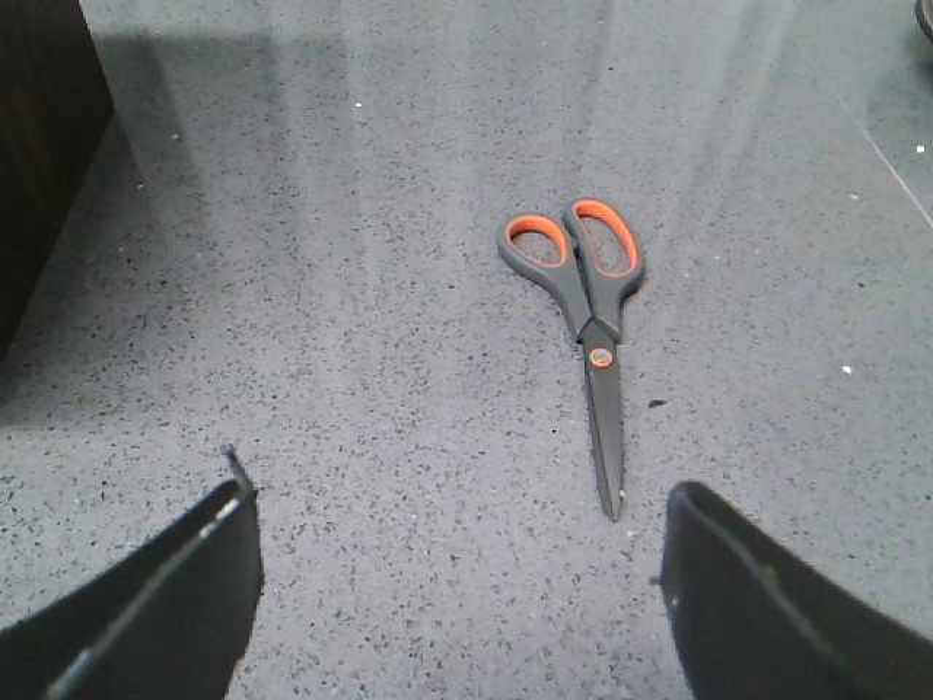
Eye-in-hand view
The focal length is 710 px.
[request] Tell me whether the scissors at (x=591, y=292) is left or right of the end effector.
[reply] right
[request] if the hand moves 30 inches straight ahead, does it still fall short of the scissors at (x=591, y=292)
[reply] no
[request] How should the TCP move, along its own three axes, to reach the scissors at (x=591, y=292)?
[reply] right 2.6 inches, down 1.5 inches and forward 10.1 inches
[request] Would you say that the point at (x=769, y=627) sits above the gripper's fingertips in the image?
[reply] no
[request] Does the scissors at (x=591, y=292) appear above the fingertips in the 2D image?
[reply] yes
